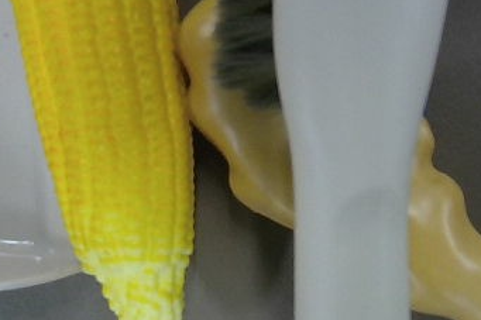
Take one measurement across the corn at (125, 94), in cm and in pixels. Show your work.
Physical size ≈ 4.4 cm
Endpoints: (36, 111), (183, 84)
Size in the image = sqrt((183 - 36)^2 + (111 - 84)^2) = 149 px
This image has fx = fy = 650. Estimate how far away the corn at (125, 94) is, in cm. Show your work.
Depth = focal length * physical size / size in the image = 650 * 4.4 / 149 = 19.2 cm
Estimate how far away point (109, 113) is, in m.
0.187
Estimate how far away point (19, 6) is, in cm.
18.9
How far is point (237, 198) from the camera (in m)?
0.196
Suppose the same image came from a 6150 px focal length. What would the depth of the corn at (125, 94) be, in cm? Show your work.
Depth = focal length * physical size / size in the image = 6150 * 4.4 / 149 = 181.6 cm
